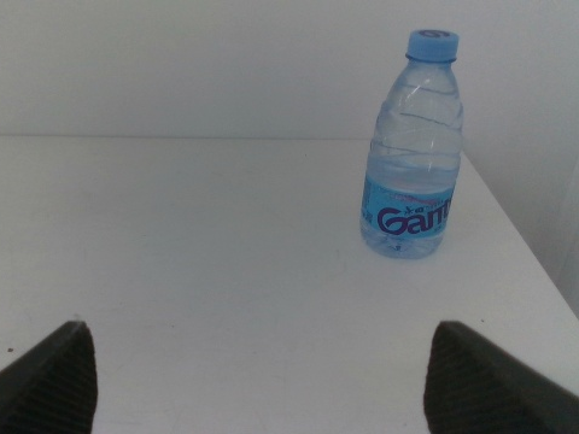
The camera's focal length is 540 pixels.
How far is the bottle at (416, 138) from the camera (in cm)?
39.0
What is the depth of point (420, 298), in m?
0.391
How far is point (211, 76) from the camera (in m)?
0.598
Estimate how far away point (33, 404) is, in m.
0.088
